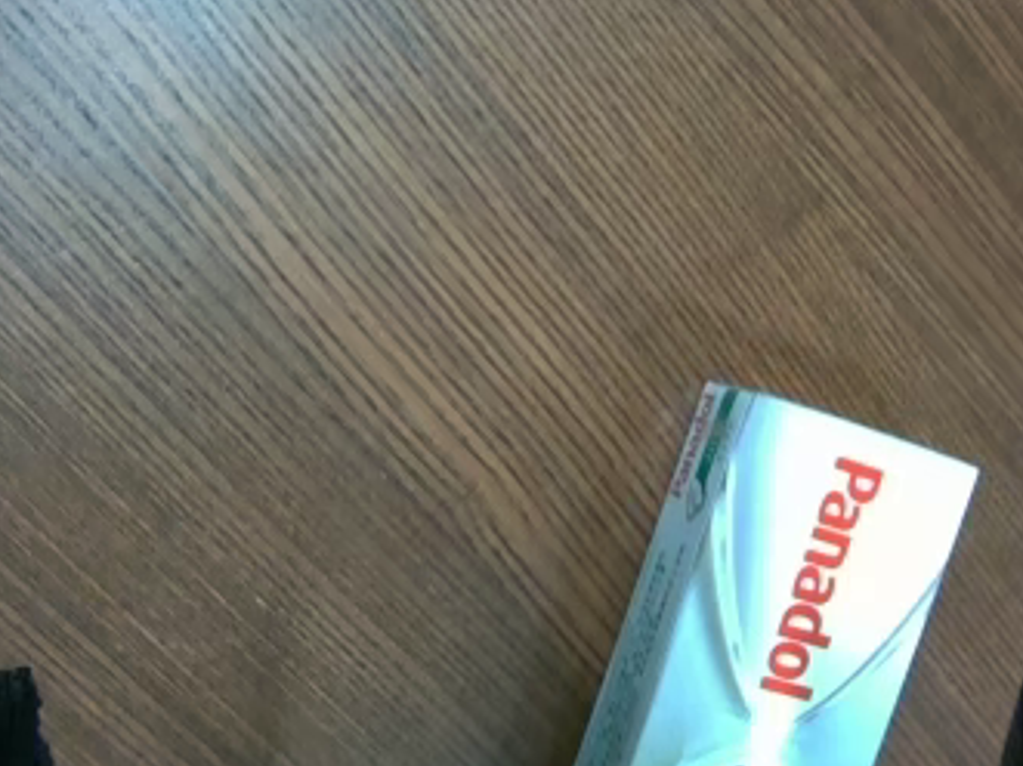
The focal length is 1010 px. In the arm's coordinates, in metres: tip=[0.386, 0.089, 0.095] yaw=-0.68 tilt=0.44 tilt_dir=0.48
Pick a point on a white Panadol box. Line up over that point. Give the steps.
White Panadol box: pixel (814, 505)
Going straight down, the gripper lands at: (428, 507)
Gap right in the picture ≈ 0.071 m
Gap up in the picture ≈ 0.003 m
Picture right, in the arm's axes = (cos(yaw), sin(yaw)) = (cos(-0.68), sin(-0.68)) = (0.778, -0.629)
Picture up, in the arm's axes = (-sin(yaw), cos(yaw)) = (0.629, 0.778)
Move = gap right × picture right + gap up × picture up = 0.071 × (0.778, -0.629) + 0.003 × (0.629, 0.778) = (0.057, -0.042) m
Target = tip + move = (0.386, 0.089) + (0.057, -0.042) = (0.443, 0.047) m
Length of the move = √(0.057² + (-0.042)²) = 0.071 m
Lined up to begin with (within 0.02 m)? 0.071 ≥ 0.02, so no
